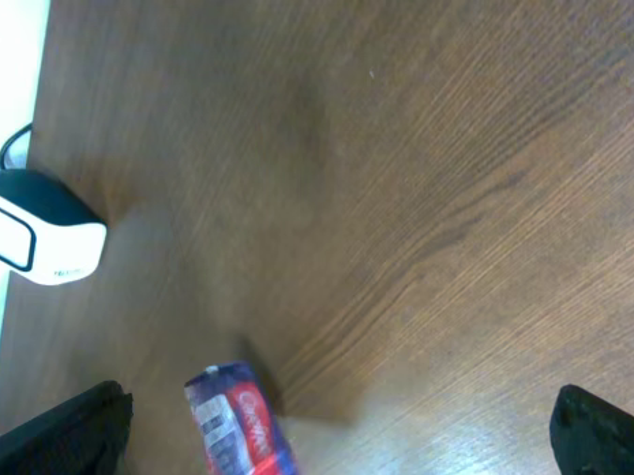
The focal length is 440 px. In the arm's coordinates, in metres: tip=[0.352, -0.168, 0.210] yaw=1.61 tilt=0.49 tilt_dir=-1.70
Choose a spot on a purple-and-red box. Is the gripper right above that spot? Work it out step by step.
Purple-and-red box: at (252, 464)
Going straight down, the gripper lands at: (503, 195)
Error right in the picture: about -0.146 m
Error up in the picture: about -0.214 m
Picture right, in the arm's axes = (cos(yaw), sin(yaw)) = (cos(1.61), sin(1.61)) = (-0.039, 0.999)
Picture up, in the arm's axes = (-sin(yaw), cos(yaw)) = (-0.999, -0.039)
Move = error right * picture right + error up * picture up = -0.146 * (-0.039, 0.999) + (-0.214) * (-0.999, -0.039) = (0.219, -0.138) m
Target = tip + move = (0.352, -0.168) + (0.219, -0.138) = (0.571, -0.306) m
Length of the move = sqrt(0.219^2 + (-0.138)^2) = 0.259 m
Lined up (within 0.02 m)? 0.259 >= 0.02, so no
